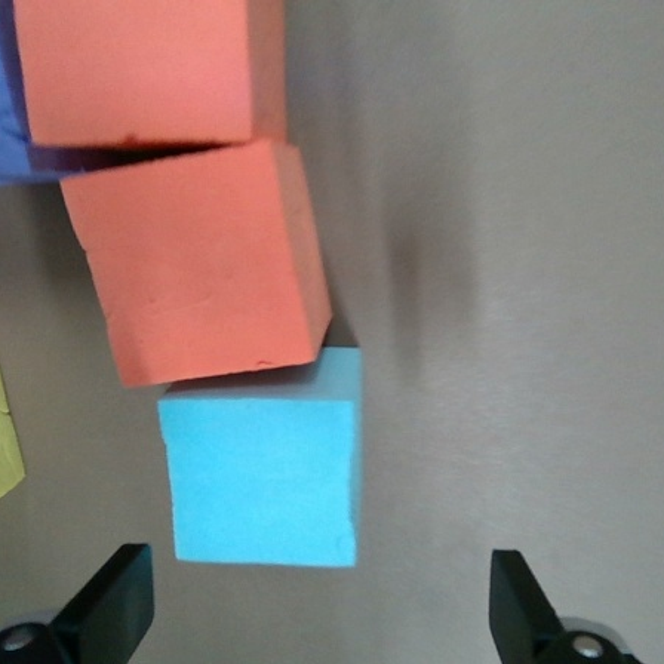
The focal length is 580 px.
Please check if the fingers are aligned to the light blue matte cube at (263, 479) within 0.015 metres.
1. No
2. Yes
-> 1
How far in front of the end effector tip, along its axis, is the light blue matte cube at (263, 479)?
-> 10 millimetres
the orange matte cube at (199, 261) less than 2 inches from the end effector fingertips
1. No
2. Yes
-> 1
